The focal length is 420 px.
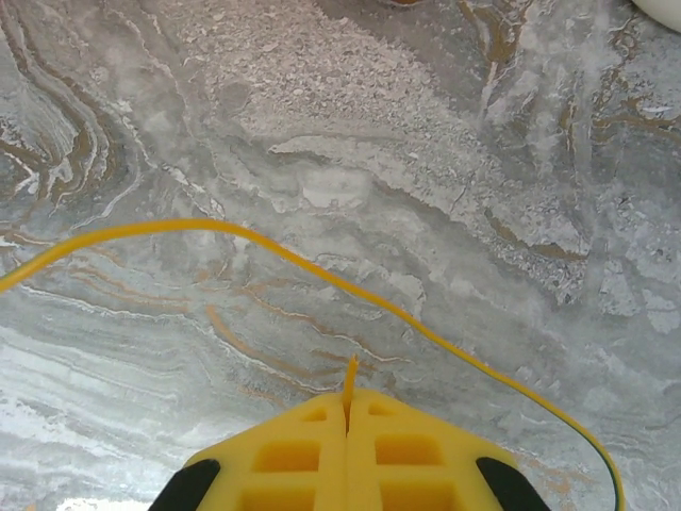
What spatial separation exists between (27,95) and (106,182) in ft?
0.146

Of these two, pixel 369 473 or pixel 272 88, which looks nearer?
pixel 369 473

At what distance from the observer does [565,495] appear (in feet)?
0.458

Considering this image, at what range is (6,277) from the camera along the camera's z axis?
0.142 metres

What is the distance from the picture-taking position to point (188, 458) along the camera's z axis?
5.43 inches

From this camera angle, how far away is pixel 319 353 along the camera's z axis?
14.3 cm

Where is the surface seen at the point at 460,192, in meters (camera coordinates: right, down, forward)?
(0.043, -0.023, 0.150)

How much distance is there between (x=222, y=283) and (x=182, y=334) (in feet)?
0.072

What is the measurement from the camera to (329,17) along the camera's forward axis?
0.510 ft

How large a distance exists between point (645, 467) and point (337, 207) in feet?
0.455

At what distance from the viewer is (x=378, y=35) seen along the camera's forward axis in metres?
0.155

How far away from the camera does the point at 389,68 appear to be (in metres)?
0.154

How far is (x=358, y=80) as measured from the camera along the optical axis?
153 millimetres

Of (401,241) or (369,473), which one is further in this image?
(401,241)

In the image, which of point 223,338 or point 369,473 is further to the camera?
point 223,338

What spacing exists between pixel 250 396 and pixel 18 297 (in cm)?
8.7

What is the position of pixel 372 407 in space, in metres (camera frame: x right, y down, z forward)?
(0.006, 0.030, 0.083)
